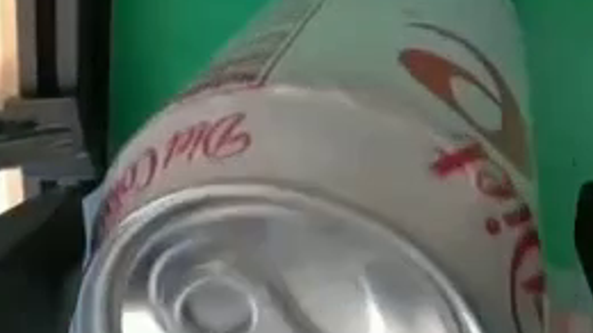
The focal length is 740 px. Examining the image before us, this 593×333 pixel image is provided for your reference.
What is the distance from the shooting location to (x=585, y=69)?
18.7 centimetres

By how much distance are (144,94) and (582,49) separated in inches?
4.82

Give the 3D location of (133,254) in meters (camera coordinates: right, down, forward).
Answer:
(-0.019, 0.010, 0.088)

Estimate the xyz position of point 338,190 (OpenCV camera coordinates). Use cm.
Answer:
(0.5, 0.2, 8.1)

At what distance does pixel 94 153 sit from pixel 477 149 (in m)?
0.147

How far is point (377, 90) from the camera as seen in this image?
0.300 ft

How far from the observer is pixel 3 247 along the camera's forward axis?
8.3cm

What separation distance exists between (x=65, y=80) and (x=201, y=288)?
137mm

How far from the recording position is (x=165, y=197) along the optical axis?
8.4 cm

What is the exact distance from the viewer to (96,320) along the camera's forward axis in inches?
3.63

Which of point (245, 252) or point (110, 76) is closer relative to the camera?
point (245, 252)

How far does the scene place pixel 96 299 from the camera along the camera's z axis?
0.091 m

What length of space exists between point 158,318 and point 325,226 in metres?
0.026

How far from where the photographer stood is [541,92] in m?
0.193

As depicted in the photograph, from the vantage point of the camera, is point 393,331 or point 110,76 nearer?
point 393,331

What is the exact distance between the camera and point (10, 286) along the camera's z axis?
8.3cm

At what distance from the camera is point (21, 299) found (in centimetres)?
8.6

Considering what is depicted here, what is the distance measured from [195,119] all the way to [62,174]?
13.8 cm

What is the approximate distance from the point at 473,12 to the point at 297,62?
5.6 cm

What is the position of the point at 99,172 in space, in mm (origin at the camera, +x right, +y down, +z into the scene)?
(-59, 1, 218)
